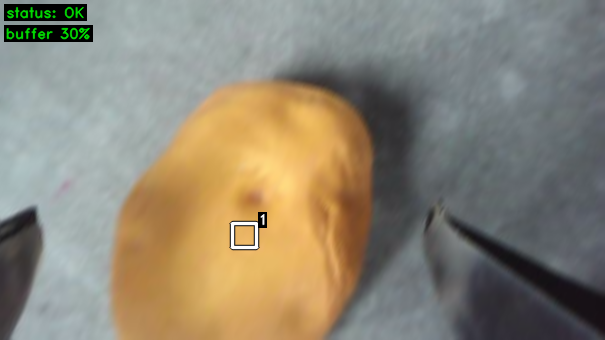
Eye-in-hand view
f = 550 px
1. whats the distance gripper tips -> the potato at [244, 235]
1.0 cm in a straight line.
